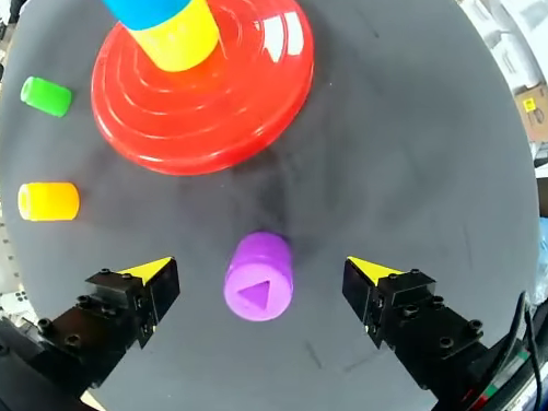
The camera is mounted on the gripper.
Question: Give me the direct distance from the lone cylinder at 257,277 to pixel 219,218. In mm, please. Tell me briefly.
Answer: Around 59 mm, point to point.

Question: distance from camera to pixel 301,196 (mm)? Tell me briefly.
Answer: Depth: 143 mm.

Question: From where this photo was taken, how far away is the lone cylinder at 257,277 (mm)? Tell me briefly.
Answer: 99 mm.

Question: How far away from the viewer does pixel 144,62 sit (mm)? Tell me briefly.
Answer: Roughly 116 mm.

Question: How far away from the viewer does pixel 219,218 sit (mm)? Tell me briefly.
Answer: Roughly 146 mm from the viewpoint.

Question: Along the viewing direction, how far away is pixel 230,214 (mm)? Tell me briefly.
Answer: It's about 145 mm away.

